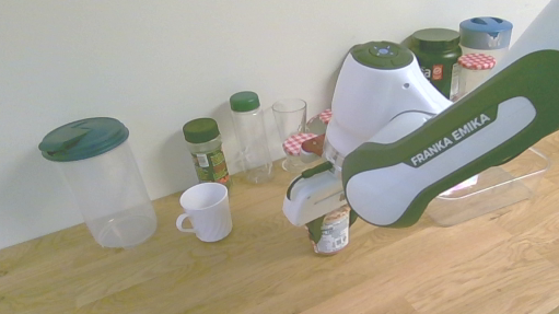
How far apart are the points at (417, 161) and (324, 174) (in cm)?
21.3
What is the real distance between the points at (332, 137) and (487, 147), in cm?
24.1
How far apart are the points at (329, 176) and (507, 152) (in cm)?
28.0
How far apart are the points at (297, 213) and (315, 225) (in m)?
0.08
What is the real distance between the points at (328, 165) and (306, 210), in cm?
7.1
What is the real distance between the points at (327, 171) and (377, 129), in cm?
10.6
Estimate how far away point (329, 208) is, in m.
0.64
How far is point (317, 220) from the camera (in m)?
0.66
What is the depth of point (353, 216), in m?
0.74
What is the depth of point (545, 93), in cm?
31.2
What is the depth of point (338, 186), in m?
0.60
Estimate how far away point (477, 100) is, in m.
0.34
